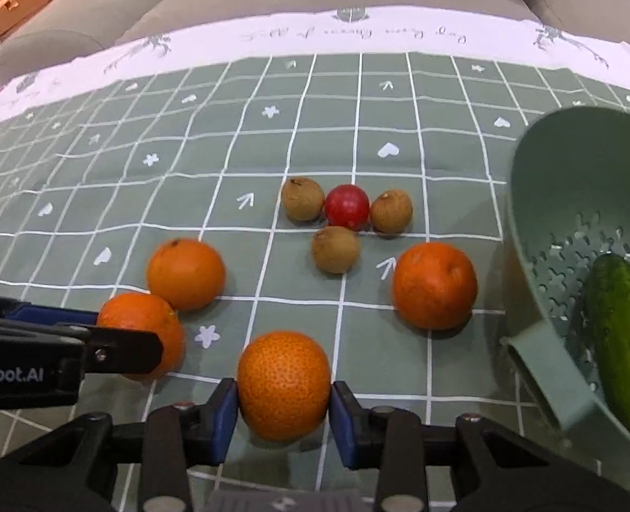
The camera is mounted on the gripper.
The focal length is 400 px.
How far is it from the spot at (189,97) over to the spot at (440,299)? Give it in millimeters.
Just about 320 mm.
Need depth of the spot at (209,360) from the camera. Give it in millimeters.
The depth is 205 mm.
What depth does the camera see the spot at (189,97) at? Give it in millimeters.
It's 371 mm away.
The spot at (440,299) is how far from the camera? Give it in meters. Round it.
0.18 m, roughly.
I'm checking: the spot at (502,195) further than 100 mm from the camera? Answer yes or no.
Yes.
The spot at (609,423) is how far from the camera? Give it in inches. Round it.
Close to 3 in.
